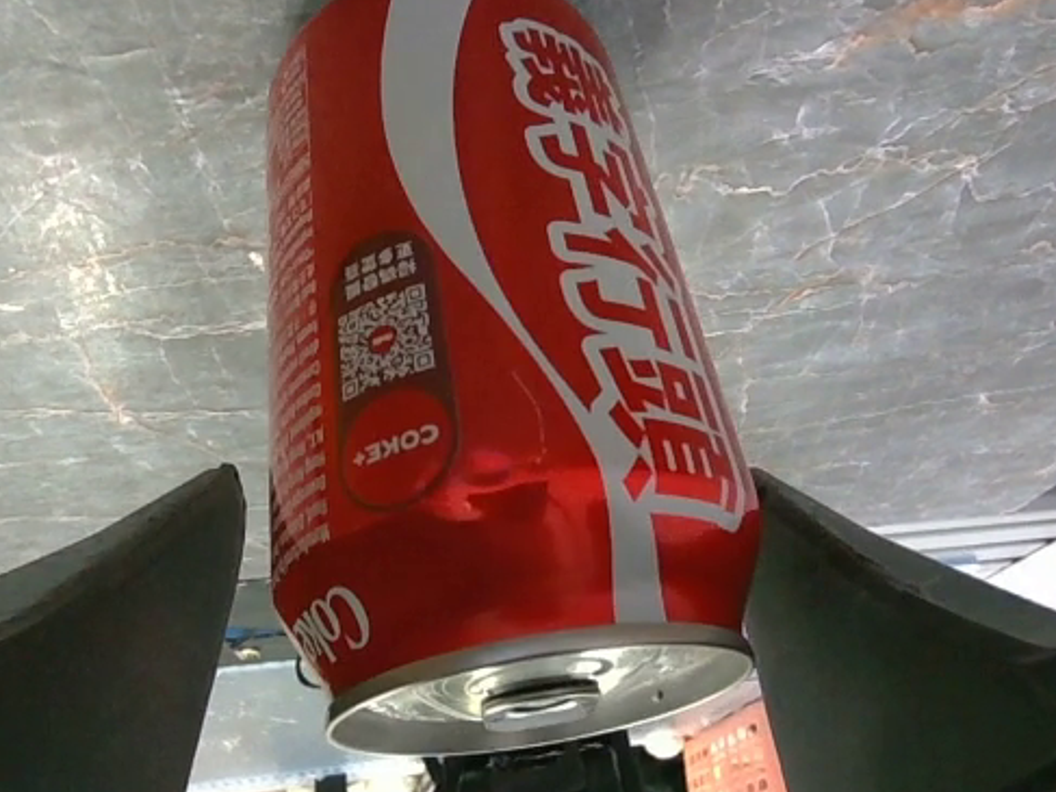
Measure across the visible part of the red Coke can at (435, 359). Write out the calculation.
Physical span ≈ 5.9 cm
Opposite edges: (272, 361), (708, 357)
Apparent span = √((708 − 272)² + (361 − 357)²) = 436 px
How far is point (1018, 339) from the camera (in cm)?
28.2
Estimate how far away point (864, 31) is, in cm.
16.6
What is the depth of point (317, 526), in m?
0.099
